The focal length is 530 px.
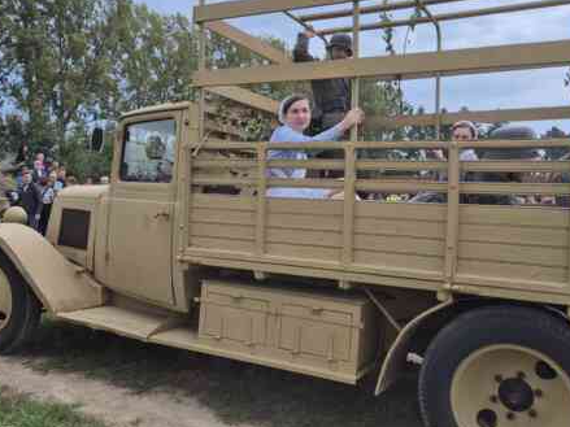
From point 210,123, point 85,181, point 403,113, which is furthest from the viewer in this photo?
point 85,181

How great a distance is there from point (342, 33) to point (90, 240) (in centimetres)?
301

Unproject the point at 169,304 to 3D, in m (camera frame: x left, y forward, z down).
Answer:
(0.91, 4.23, 0.72)

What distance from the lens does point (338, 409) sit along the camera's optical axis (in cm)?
376

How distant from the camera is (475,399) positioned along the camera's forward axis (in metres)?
2.90

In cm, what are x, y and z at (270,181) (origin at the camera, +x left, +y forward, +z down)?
(9, 349, -21)

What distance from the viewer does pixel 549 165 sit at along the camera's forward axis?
266 cm

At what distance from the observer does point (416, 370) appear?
4.32 metres

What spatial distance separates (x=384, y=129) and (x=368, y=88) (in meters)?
1.82

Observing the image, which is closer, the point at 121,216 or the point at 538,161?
the point at 538,161

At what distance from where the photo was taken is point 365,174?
3.55 metres

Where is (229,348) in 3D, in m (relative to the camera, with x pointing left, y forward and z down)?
(0.38, 3.67, 0.93)

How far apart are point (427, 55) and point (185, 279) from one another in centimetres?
234

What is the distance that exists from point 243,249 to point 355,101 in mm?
1227

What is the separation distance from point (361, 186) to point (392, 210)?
25 centimetres

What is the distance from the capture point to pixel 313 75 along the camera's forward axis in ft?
11.4

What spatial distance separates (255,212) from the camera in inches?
141

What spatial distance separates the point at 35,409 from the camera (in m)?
3.45

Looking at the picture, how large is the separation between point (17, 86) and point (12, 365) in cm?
2332

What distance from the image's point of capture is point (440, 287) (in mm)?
2876

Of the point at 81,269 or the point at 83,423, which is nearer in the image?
the point at 83,423

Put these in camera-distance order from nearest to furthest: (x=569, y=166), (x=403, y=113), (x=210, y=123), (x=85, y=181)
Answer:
1. (x=569, y=166)
2. (x=210, y=123)
3. (x=403, y=113)
4. (x=85, y=181)
